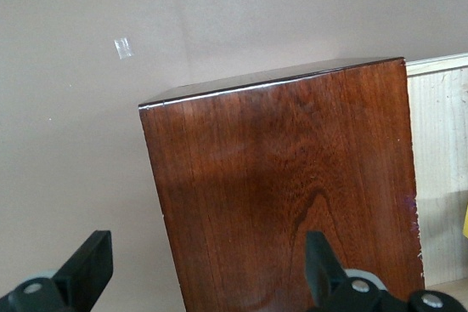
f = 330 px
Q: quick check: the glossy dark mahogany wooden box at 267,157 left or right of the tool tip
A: Right.
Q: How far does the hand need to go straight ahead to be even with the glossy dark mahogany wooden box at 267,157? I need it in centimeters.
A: Around 15.8 cm.
